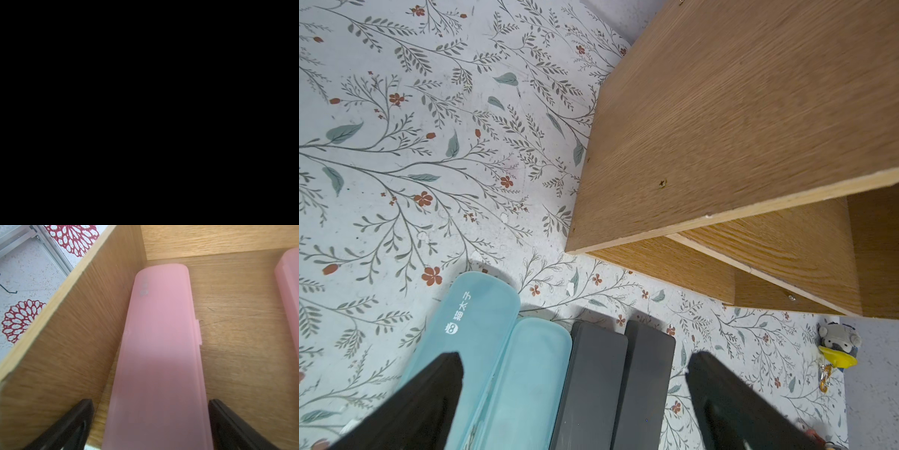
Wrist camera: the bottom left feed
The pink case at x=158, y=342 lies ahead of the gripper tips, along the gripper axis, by 37 mm.
